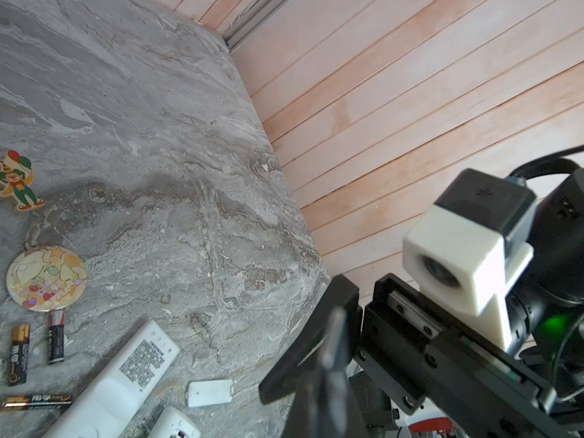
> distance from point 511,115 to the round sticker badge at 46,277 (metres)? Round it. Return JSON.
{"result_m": 0.77}
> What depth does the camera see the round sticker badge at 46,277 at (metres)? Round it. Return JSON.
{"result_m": 0.29}
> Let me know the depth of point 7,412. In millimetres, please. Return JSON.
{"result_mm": 251}
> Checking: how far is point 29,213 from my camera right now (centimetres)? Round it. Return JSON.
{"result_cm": 31}
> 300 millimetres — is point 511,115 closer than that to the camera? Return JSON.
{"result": false}
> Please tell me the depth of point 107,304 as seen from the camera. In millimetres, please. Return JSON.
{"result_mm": 332}
